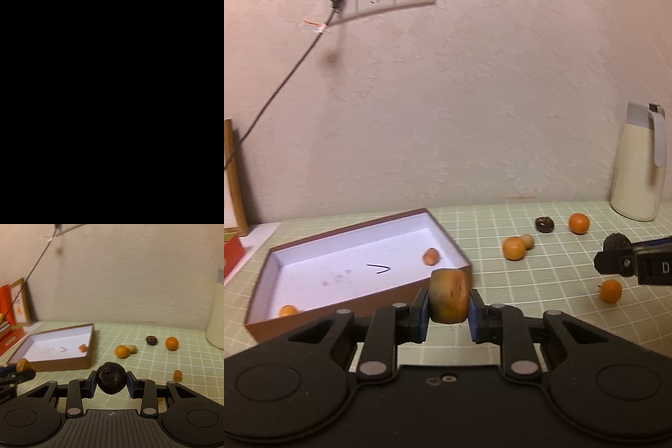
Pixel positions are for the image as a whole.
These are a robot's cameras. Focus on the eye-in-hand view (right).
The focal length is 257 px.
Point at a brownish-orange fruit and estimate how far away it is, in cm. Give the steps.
Position in the image: (449, 295)
Opposite edges: (449, 268), (449, 323)
Size in pixels = 323 - 268 = 55 px
Physical size ~ 3.1 cm
Depth = focal length * physical size / size in pixels = 257 * 3.1 / 55 = 14.5 cm
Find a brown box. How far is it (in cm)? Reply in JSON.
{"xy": [360, 300], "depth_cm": 29.1}
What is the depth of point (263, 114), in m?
0.499
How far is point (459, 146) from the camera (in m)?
0.561
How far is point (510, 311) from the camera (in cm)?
10.1
